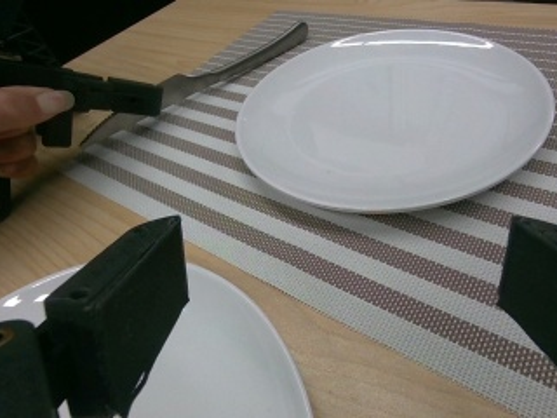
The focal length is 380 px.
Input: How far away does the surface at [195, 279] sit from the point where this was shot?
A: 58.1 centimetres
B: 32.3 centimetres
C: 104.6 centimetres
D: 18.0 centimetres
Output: D: 18.0 centimetres
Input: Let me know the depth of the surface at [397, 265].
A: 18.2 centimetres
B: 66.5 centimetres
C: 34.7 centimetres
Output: A: 18.2 centimetres
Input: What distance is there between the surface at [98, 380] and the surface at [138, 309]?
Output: 1.3 centimetres
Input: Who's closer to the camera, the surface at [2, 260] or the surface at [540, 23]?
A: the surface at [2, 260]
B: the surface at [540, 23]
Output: A: the surface at [2, 260]
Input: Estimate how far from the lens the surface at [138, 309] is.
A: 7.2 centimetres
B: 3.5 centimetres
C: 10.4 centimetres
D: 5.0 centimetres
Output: A: 7.2 centimetres
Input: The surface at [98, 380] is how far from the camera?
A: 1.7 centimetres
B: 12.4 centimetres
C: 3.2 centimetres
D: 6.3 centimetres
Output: D: 6.3 centimetres
